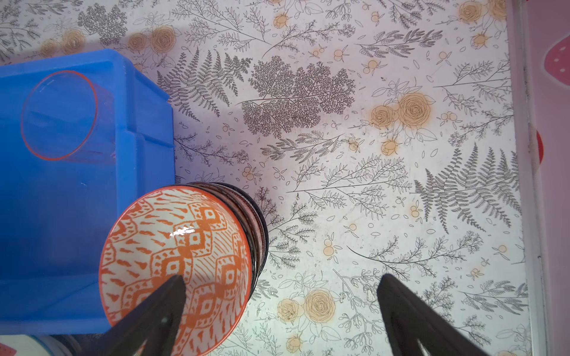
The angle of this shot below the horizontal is 85 degrees.
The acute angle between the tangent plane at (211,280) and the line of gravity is 68 degrees.
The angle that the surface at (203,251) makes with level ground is 2 degrees.
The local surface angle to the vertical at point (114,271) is 19 degrees.
